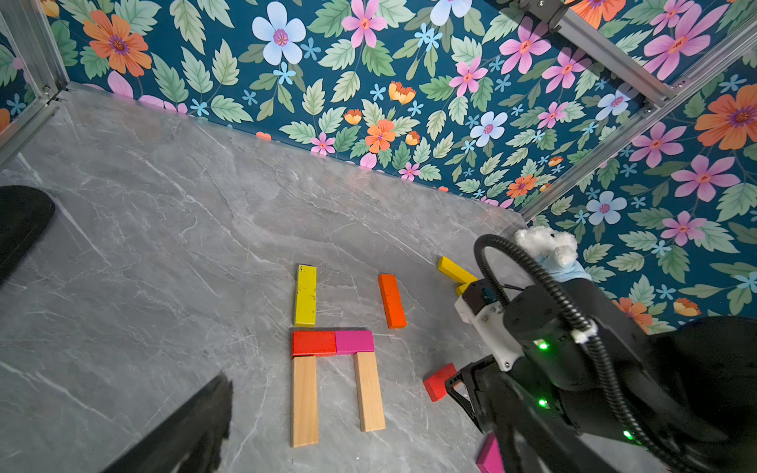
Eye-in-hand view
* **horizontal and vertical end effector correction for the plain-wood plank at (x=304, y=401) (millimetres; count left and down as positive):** [74, 222]
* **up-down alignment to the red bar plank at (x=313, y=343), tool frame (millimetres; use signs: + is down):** 195
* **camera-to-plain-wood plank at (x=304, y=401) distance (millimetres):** 320
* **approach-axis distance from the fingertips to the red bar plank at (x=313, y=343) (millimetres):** 199
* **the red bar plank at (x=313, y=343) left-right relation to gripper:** left
